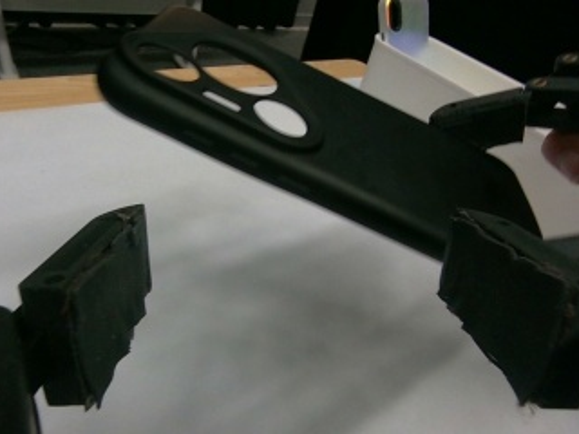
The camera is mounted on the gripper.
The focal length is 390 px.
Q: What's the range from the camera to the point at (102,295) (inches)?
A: Maybe 2.7 inches.
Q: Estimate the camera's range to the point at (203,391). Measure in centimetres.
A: About 19.7 centimetres from the camera.
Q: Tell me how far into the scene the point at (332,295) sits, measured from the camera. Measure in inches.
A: 10.5 inches from the camera.
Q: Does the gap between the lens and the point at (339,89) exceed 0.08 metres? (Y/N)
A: Y
